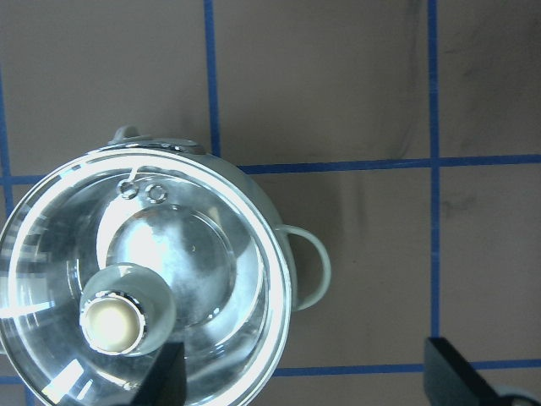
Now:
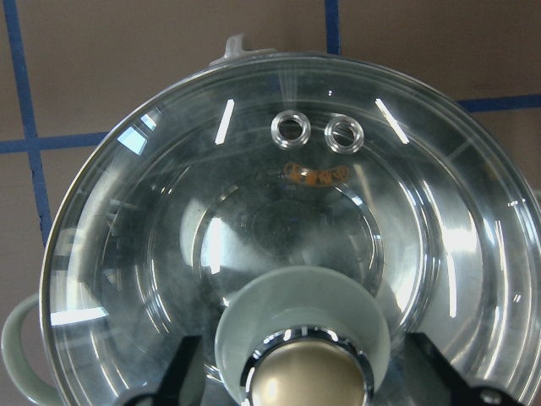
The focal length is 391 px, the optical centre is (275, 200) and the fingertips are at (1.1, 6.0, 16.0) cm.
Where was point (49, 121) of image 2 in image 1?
[19, 165]
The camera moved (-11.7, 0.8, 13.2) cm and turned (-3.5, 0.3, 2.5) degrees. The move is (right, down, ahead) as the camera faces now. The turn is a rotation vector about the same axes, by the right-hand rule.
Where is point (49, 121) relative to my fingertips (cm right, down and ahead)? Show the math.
Same point in image 1: (19, 165)
Lens distortion: small
With the camera's turn undone = (19, 165) rotated by (3.5, -0.3, -2.5) degrees = (13, 152)
Parallax in x = 13 - 49 = -36 px
Pixels from centre = 13 - 275 = -262 px
Depth = (focal length * move right - pixels from centre * move ahead) / parallax = (391 * (-11.7) - (-262) * 13.2) / (-36) = (-4574.7 - (-3458.4)) / (-36) = -1116.3 / (-36) = 31.0 cm
Right of the camera = (x - centre x) * depth / focal length = (49 - 275) * 31.0 / 391 = -17.9 cm
Down from the camera = (y - centre y) * depth / focal length = (121 - 200) * 31.0 / 391 = -6.3 cm
From the fingertips = (right, down, depth) - fingertips = (-17.9, -6.3, 31.0) - (1.1, 6.0, 16.0) = (-19.0, -12.3, 15.0) cm
Would the fingertips close on that exact spot? no
